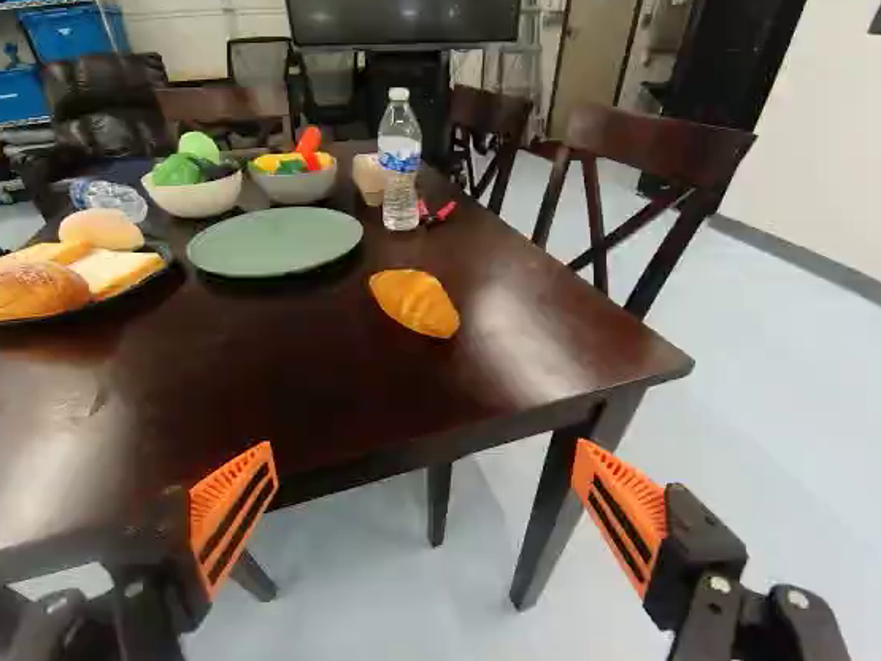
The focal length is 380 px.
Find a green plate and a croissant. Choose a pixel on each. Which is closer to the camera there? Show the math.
Green plate: pixel (288, 240), depth ≈ 59.8 cm
Croissant: pixel (415, 297), depth ≈ 40.0 cm
Compare the depths: 40.0 < 59.8
Closer: croissant
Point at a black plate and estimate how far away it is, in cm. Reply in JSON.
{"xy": [153, 245], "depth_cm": 57.3}
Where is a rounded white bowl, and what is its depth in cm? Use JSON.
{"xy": [213, 197], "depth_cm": 66.0}
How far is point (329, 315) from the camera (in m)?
0.446
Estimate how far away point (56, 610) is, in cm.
9.8
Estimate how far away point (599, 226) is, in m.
0.797
